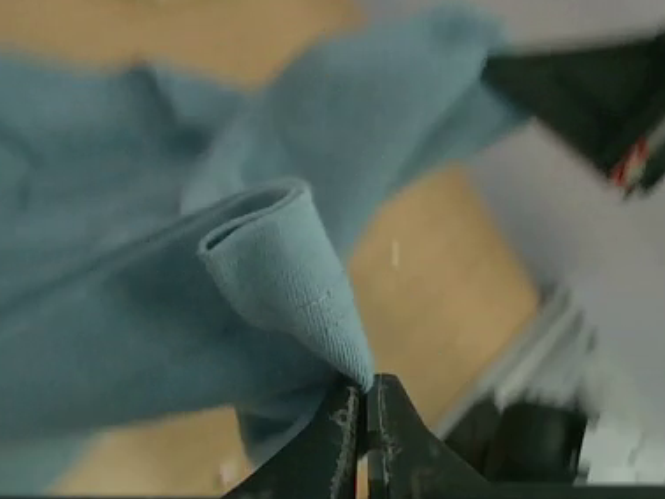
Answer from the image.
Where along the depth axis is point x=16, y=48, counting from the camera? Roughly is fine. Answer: 56 centimeters
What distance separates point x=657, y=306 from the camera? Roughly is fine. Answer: 74 centimeters
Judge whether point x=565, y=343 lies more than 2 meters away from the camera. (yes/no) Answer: no
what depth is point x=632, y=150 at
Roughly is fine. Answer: 31 centimeters
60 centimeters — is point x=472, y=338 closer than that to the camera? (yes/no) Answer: no
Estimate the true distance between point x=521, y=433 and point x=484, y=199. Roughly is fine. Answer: 36 centimeters
